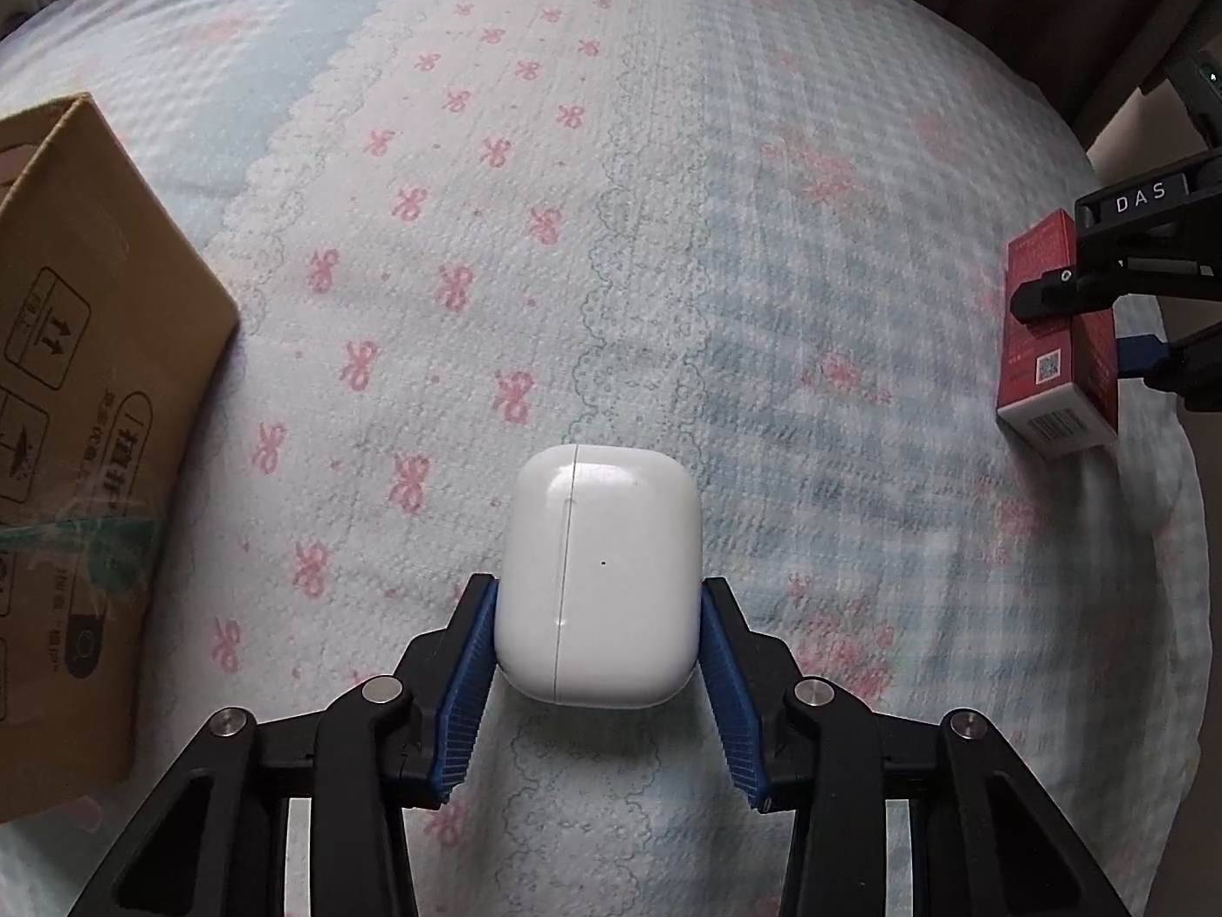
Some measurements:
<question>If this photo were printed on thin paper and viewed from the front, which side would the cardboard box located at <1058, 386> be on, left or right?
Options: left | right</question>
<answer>right</answer>
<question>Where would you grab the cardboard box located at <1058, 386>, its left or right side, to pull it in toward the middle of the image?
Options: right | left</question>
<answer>left</answer>
